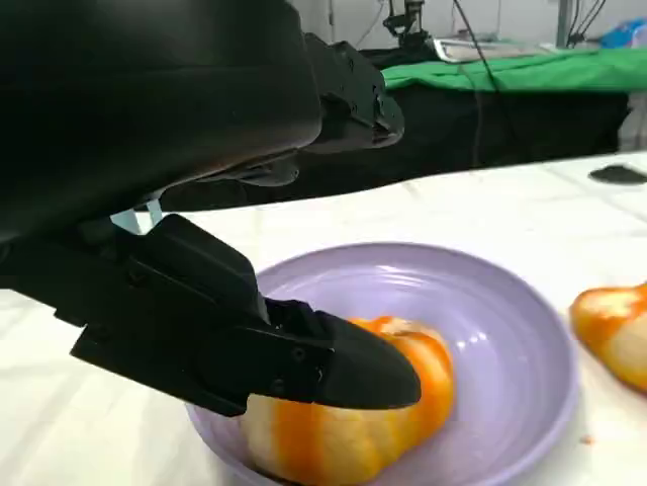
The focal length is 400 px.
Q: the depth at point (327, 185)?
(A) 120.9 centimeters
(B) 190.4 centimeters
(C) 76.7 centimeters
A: (C)
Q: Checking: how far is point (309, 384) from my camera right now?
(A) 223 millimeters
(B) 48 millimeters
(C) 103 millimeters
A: (C)
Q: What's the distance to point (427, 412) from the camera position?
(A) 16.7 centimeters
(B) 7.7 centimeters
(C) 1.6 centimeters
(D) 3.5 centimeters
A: (A)
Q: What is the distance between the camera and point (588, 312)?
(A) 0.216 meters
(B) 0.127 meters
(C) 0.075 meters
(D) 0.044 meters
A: (A)
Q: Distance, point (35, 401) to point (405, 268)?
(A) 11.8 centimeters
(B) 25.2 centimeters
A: (B)
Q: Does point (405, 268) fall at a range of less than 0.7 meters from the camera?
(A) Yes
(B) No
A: (A)
